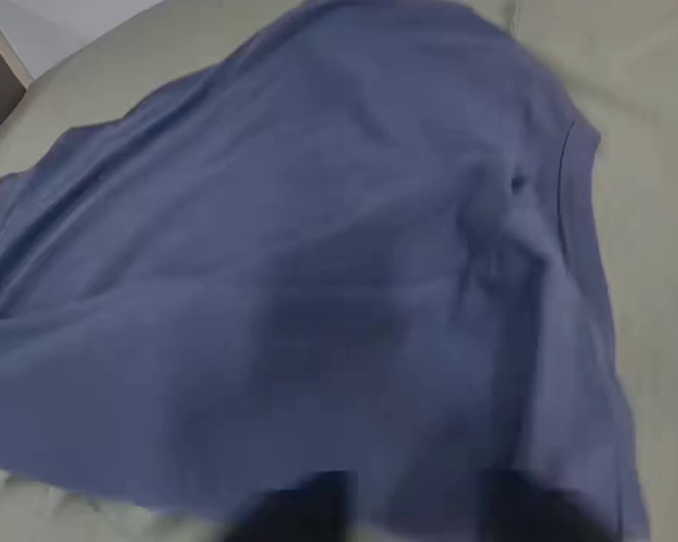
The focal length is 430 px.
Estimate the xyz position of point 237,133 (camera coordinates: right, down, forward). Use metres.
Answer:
(-0.080, -0.105, 0.319)

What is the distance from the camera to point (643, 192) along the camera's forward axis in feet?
0.606

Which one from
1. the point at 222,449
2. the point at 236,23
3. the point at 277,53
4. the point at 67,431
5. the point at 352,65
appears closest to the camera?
the point at 222,449

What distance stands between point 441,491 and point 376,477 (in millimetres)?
24

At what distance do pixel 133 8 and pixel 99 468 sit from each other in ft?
3.383

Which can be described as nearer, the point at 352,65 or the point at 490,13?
the point at 352,65

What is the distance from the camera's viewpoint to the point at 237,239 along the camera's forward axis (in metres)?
0.248

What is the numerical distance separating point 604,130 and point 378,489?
0.231 m

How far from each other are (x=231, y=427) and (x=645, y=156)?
0.850 ft

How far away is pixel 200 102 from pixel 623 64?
348mm

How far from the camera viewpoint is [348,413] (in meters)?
0.162

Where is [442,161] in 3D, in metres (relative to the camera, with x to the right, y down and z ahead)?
(0.055, -0.061, 0.226)

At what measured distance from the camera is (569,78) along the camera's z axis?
252mm

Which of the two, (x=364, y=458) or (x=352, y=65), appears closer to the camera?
(x=364, y=458)

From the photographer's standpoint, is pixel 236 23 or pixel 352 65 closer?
pixel 352 65

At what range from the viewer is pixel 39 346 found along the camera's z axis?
0.263 m

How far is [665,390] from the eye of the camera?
13.2 centimetres

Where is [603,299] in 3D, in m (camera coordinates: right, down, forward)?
(0.113, 0.011, 0.161)

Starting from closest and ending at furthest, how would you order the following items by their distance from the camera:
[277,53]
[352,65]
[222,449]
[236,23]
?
[222,449] → [352,65] → [277,53] → [236,23]

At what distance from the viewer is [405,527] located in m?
0.137

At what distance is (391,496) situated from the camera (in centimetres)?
14.1

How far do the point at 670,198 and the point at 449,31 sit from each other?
18.2cm

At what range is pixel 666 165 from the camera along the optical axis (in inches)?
7.45
